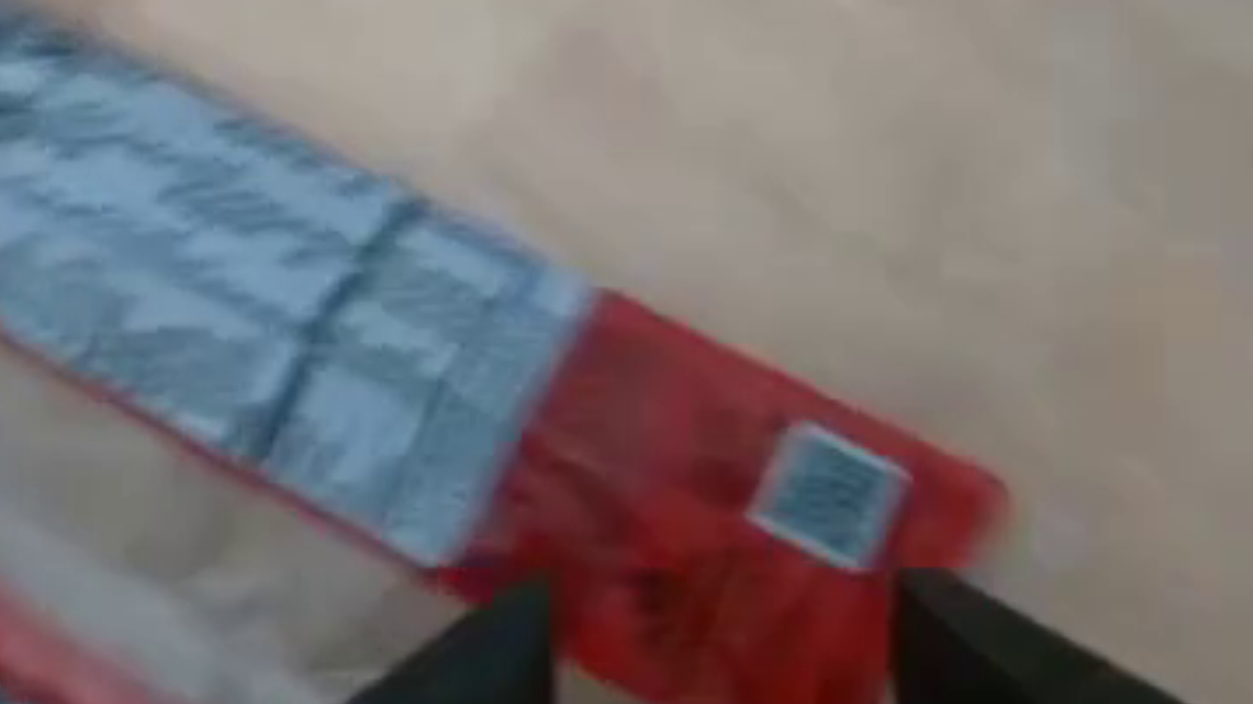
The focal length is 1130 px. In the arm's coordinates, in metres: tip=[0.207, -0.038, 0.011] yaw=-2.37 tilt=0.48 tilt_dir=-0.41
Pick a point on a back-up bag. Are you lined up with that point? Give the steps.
Back-up bag: pixel (712, 534)
Going straight down, the gripper lands at: (735, 600)
Error right in the picture ~ -0.002 m
Error up in the picture ~ 0.006 m
Picture right, in the arm's axes = (cos(yaw), sin(yaw)) = (cos(-2.37), sin(-2.37)) = (-0.717, -0.697)
Picture up, in the arm's axes = (-sin(yaw), cos(yaw)) = (0.697, -0.717)
Move = error right * picture right + error up * picture up = -0.002 * (-0.717, -0.697) + 0.006 * (0.697, -0.717) = (0.006, -0.003) m
Goal = tip + move = (0.207, -0.038) + (0.006, -0.003) = (0.213, -0.041) m
Distance to move = sqrt(0.006**2 + (-0.003)**2) = 0.007 m
Lined up (within 0.02 m)? 0.007 < 0.02, so yes
